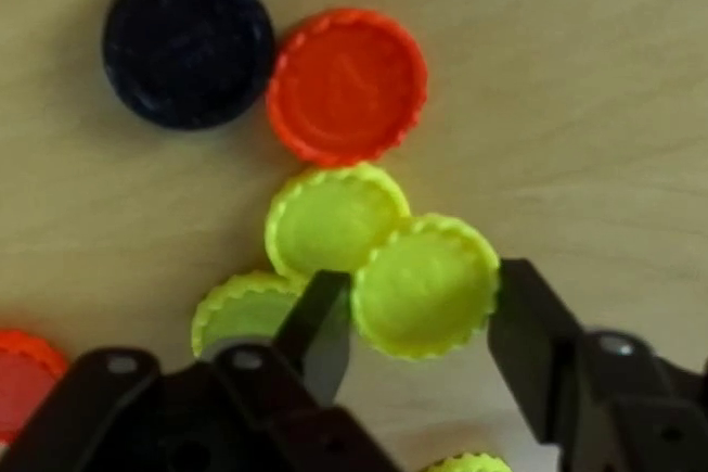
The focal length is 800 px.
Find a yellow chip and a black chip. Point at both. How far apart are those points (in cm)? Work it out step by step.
Yellow chip: at (427, 277), depth ≈ 17.0 cm
Black chip: at (187, 33), depth ≈ 14.5 cm
Difference in the image plane ≈ 6.7 cm
Depth difference = 17.0 - 14.5 = 2.5 cm
Distance = √(difference in the image plane² + depth difference²) = √(6.7² + 2.5²) = 7.2 cm
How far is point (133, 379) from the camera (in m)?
0.116
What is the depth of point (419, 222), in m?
0.168
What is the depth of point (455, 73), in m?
0.166
